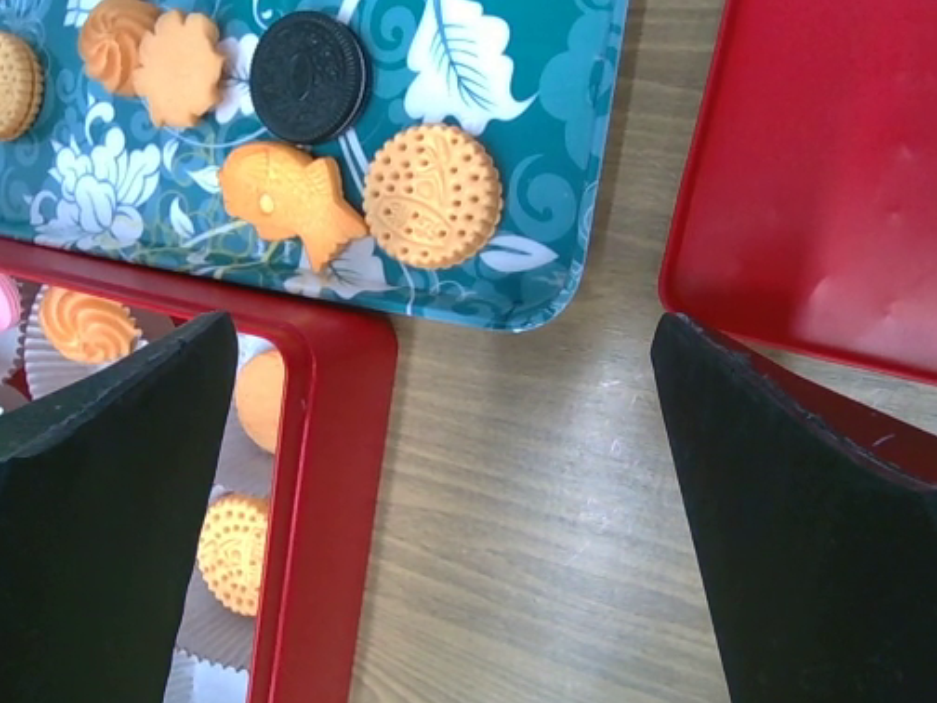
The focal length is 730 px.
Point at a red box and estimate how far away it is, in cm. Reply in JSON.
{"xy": [339, 352], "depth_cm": 23.0}
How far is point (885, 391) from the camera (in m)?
0.204
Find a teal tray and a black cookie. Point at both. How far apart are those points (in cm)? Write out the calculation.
Teal tray: at (488, 4), depth ≈ 23.9 cm
Black cookie: at (309, 69), depth ≈ 25.3 cm
Gap in the image plane ≈ 6.4 cm
Depth gap = 25.3 − 23.9 = 1.4 cm
Distance = √(gap in the image plane² + depth gap²) = √(6.4² + 1.4²) = 6.6 cm
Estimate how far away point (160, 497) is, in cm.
11.8
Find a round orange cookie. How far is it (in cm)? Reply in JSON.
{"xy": [231, 557], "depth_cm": 28.5}
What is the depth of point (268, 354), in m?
0.273
